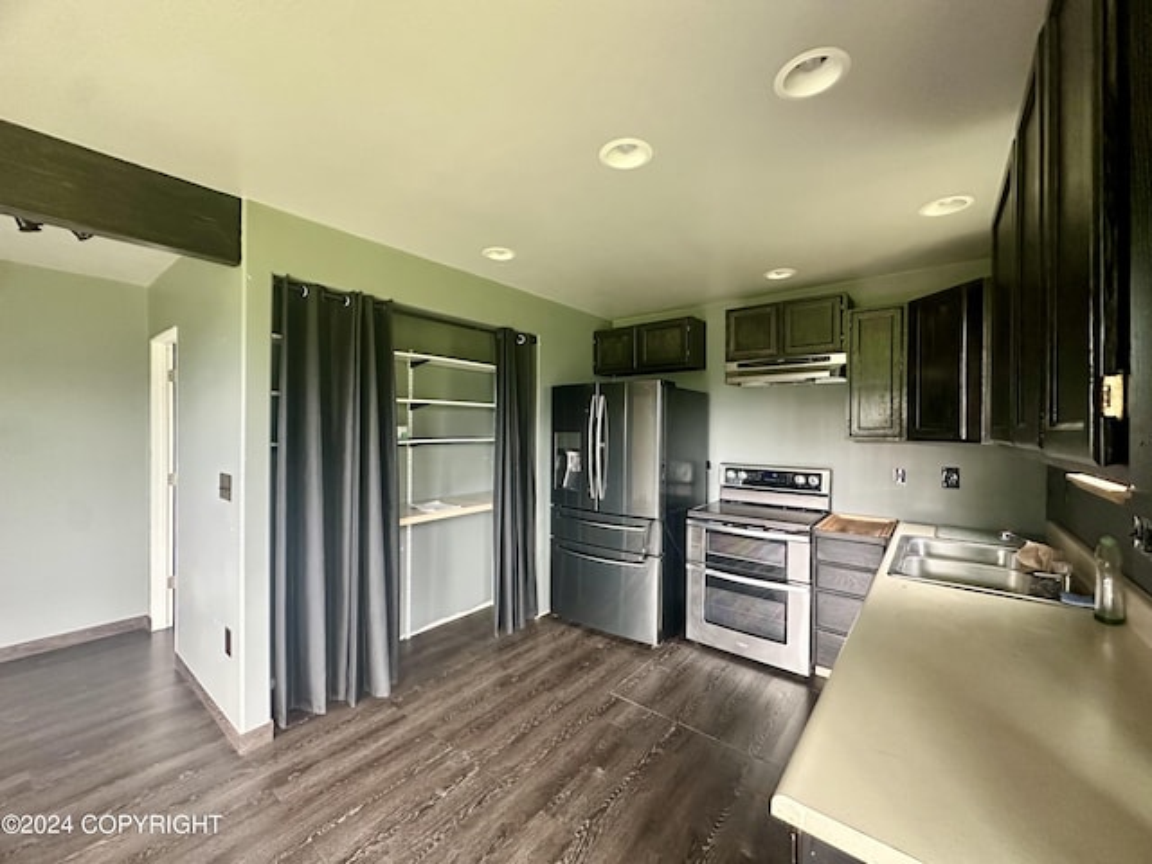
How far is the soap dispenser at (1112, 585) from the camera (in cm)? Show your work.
Endpoints: (1110, 536), (1110, 624)
Physical size ≈ 26.7 cm
Size in the image = 624 - 536 = 88 px
Focal length ≈ 480 px
Distance from the camera = focal length · physical size / size in the image = 480 · 26.7 / 88 = 145.6 cm
